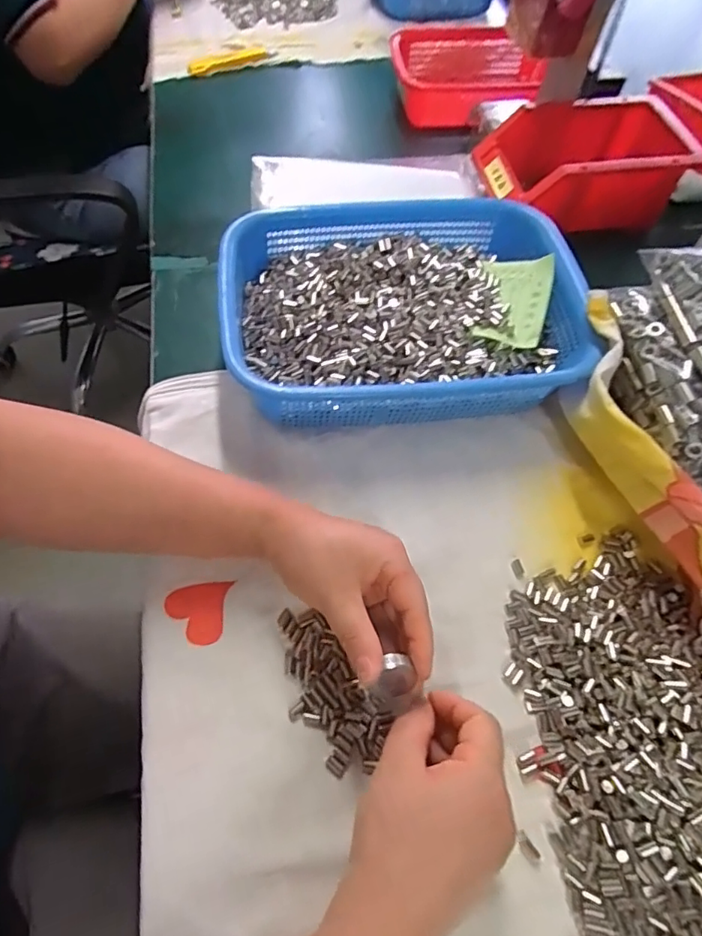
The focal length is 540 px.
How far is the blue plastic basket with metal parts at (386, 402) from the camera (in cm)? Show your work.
Opposite edges: (219, 322), (586, 301)
True size ≈ 31.1 cm
Size in the image = √((586 - 219)² + (322 - 301)²) = 368 px
Distance from the camera = focal length · true size / size in the image = 540 · 31.1 / 368 = 45.6 cm
